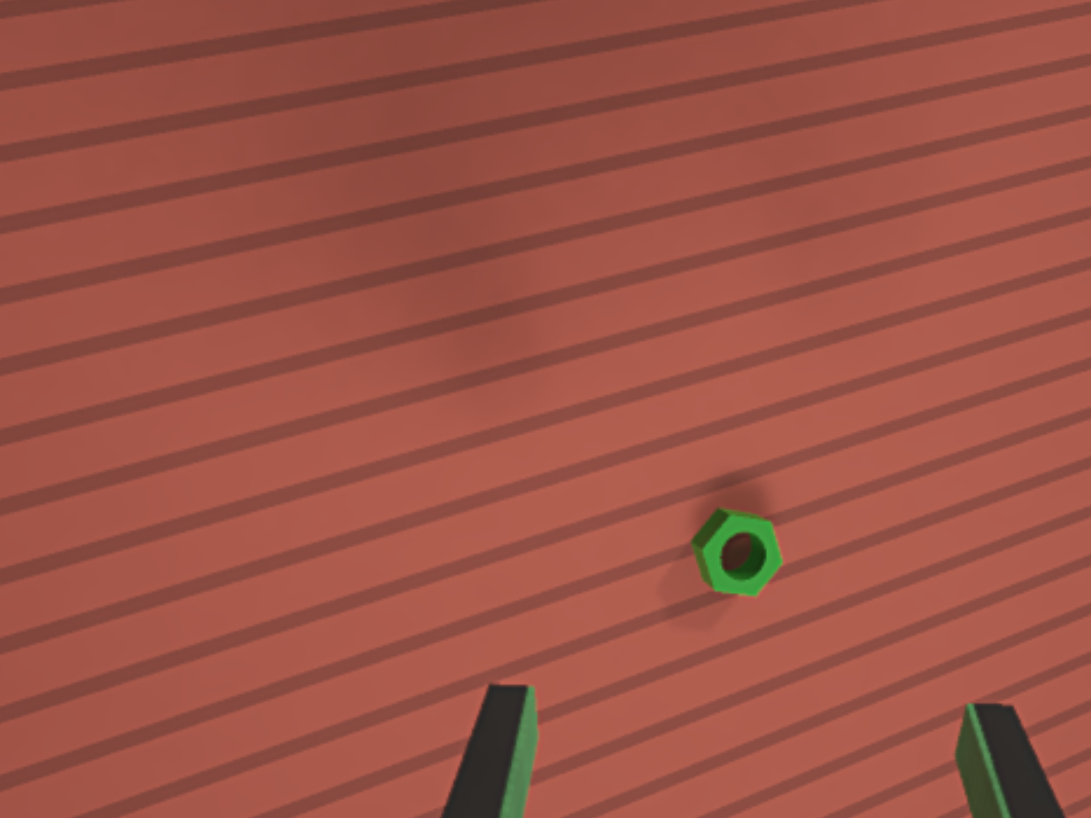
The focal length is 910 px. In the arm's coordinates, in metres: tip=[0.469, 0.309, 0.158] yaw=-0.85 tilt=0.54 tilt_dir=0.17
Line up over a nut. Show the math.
Nut: at (755, 562)
Going straight down, the gripper lands at: (638, 597)
Offset right in the picture: about 0.024 m
Offset up in the picture: about 0.008 m
Picture right, in the arm's axes = (cos(yaw), sin(yaw)) = (cos(-0.85), sin(-0.85)) = (0.660, -0.751)
Picture up, in the arm's axes = (-sin(yaw), cos(yaw)) = (0.751, 0.660)
Move = offset right * picture right + offset up * picture up = 0.024 * (0.660, -0.751) + 0.008 * (0.751, 0.660) = (0.022, -0.013) m
Target = tip + move = (0.469, 0.309) + (0.022, -0.013) = (0.491, 0.296) m
Distance to move = sqrt(0.022^2 + (-0.013)^2) = 0.026 m
Already lined up (within 0.02 m)? 0.026 >= 0.02, so no
